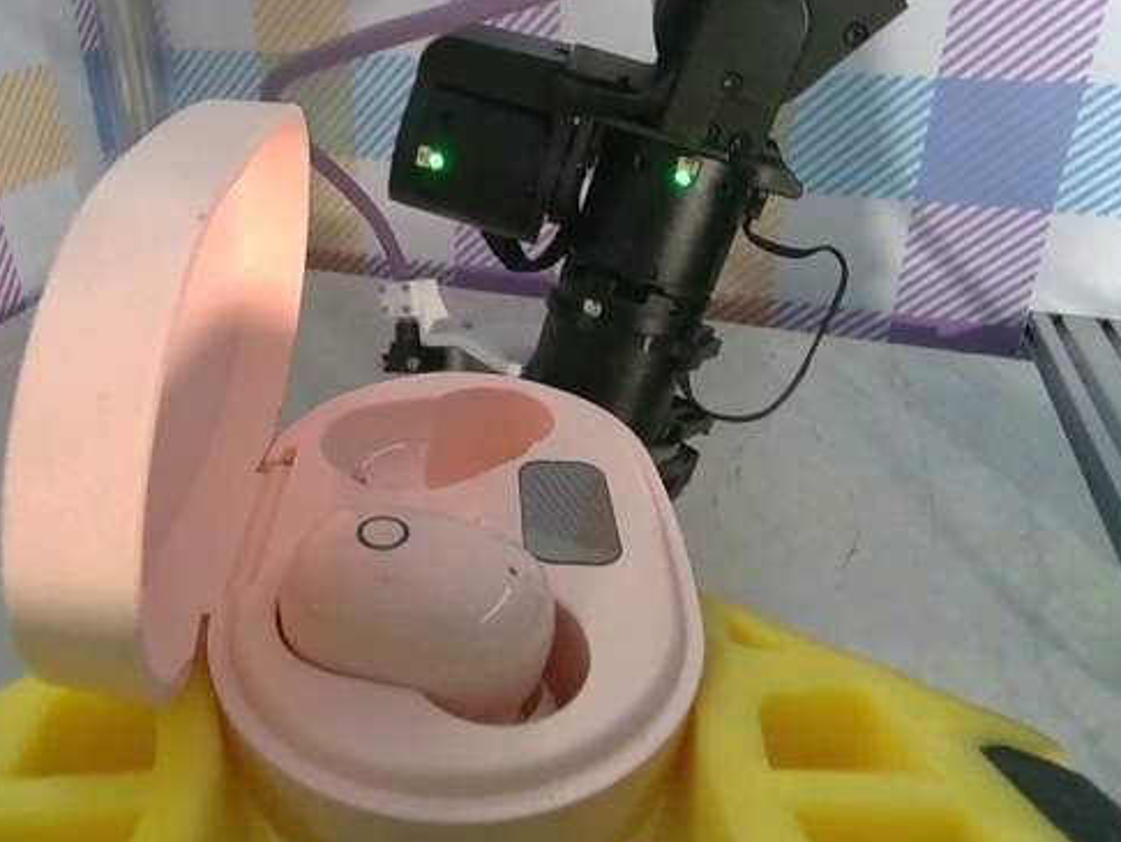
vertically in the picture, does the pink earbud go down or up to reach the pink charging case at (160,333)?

Up.

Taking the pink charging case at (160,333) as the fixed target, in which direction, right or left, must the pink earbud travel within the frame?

Left.

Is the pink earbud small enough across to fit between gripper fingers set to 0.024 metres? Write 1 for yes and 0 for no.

1

